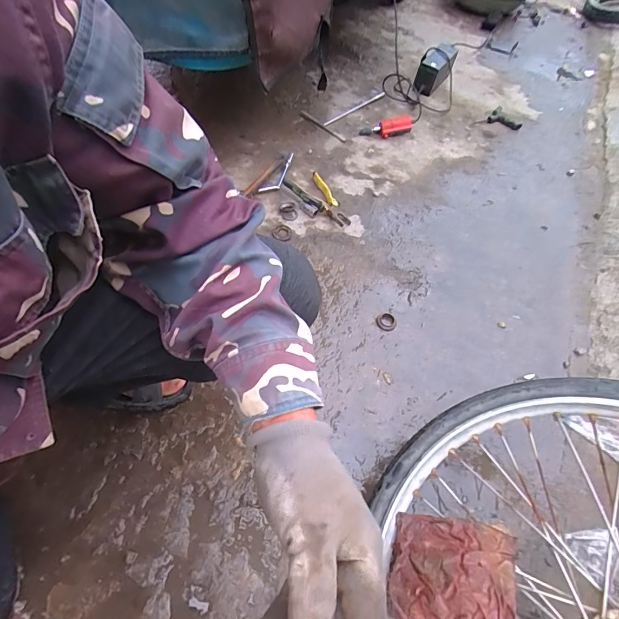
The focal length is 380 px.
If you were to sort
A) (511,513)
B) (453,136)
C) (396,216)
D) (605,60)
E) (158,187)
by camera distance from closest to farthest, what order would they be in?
1. (158,187)
2. (511,513)
3. (396,216)
4. (453,136)
5. (605,60)

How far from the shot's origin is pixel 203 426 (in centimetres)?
64.9

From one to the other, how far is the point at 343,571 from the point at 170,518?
438mm

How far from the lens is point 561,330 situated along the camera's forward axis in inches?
30.83

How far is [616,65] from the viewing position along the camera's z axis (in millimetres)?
1266

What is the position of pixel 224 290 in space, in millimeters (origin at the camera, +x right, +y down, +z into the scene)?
(-67, -15, 303)

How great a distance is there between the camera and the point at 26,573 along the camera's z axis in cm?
52.7

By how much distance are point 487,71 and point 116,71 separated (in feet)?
4.23

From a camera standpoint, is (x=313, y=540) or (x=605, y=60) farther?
(x=605, y=60)

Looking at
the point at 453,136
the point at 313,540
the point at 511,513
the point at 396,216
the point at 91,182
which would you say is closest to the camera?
the point at 313,540

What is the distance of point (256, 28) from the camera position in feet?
2.09

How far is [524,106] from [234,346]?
1.31 metres

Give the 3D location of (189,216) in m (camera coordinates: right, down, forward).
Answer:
(-0.097, -0.075, 0.307)

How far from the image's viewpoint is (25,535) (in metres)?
0.55

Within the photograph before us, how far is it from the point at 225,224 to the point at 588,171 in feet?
3.73

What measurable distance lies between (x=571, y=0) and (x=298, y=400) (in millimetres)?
1937

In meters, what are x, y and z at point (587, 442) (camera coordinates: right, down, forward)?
(0.483, 0.231, 0.662)

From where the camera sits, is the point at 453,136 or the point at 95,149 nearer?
the point at 95,149

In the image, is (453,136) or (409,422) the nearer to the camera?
(409,422)

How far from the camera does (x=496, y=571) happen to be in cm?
42.4

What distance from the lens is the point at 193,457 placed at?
0.62 meters

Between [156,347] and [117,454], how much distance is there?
331 millimetres

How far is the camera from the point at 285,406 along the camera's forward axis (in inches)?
10.87
